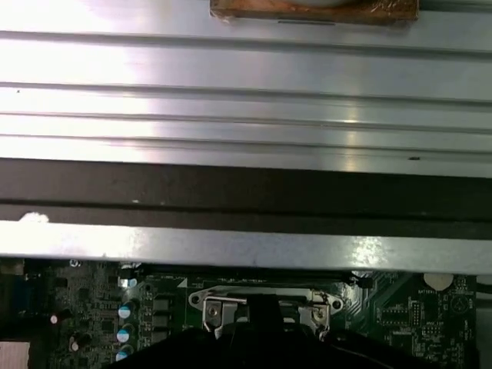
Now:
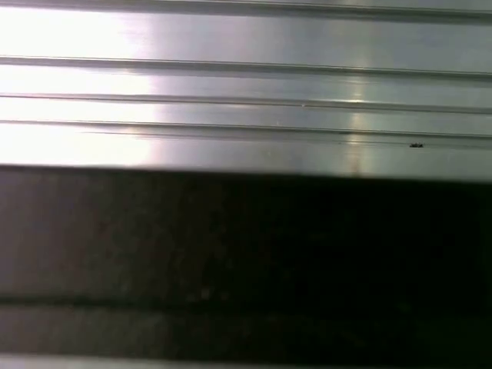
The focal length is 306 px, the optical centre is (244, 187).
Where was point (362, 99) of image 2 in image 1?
[358, 120]
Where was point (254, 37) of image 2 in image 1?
[262, 67]
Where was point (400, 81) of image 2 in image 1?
[391, 105]
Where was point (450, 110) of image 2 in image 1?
[436, 129]
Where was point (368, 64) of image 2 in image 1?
[363, 90]
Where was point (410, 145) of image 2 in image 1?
[402, 161]
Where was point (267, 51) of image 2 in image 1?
[273, 79]
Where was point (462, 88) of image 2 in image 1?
[446, 110]
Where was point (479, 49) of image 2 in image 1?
[459, 77]
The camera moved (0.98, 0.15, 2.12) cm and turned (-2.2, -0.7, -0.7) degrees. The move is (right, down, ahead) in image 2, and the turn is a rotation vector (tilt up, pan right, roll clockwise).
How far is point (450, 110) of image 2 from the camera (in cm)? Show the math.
In image 1: (436, 129)
Lens distortion: small
With the camera's turn undone = (436, 129) rotated by (2.2, 0.7, 0.7) degrees = (444, 119)
Disparity in y = 119 − 110 = 9 px, too small to triangulate
Estimated depth ≈ 19.8 cm
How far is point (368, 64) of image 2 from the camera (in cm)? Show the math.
In image 1: (363, 90)
Lens distortion: small
With the camera's turn undone = (363, 90) rotated by (2.2, 0.7, 0.7) degrees = (370, 78)
Disparity in y = 78 − 64 = 14 px
Pixels from centre = 78 − 187 = -109 px
Depth = (focal length × move down − pixels from centre × move ahead) / disparity = (306 × 0.15 − (-109) × 2.12) / 14 = (45.9 − (-231.08)) / 14 = 276.98 / 14 = 19.8 cm
